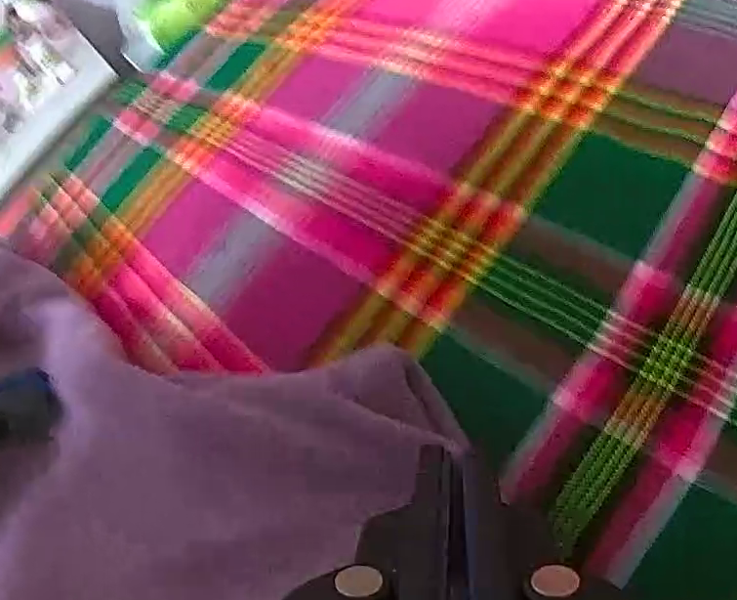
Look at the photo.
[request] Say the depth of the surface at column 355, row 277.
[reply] 176 mm
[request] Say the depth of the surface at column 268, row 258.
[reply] 196 mm
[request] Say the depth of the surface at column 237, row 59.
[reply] 286 mm
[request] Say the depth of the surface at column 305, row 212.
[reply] 200 mm
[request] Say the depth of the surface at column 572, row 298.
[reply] 143 mm
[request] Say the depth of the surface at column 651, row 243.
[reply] 140 mm
